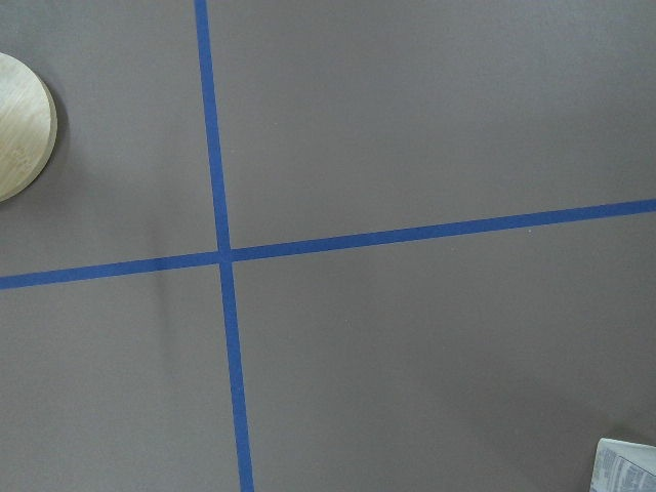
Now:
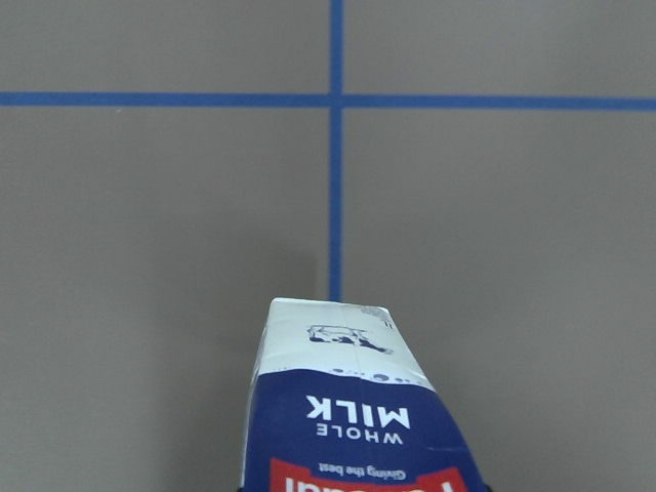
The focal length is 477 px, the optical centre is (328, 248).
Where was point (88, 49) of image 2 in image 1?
[494, 177]
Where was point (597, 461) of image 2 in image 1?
out of view
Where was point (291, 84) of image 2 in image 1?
out of view
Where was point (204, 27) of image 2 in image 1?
[594, 144]
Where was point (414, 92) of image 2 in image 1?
out of view
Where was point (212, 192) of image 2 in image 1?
[626, 293]
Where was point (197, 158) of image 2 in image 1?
[606, 263]
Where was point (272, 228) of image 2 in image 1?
out of view
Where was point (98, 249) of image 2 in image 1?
[527, 362]
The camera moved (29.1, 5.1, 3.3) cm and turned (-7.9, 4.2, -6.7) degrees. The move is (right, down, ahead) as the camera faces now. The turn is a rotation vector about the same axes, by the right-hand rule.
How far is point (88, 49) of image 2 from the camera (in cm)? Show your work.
Match in image 1: (494, 177)
Lens distortion: small
Without the rotation = (494, 177) rotated by (7.9, -4.2, 6.7) degrees = (471, 129)
Parallax in x = 471 - 88 = 383 px
Pixels from centre = 471 - 328 = 143 px
Depth = (focal length * move right - pixels from centre * move ahead) / parallax = (477 * 29.1 - 143 * 3.3) / 383 = (13880.7 - 471.9) / 383 = 13408.8 / 383 = 35.0 cm
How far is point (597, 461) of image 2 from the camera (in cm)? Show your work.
Match in image 1: out of view, so can't triangulate
Estimated depth ≈ 39.2 cm
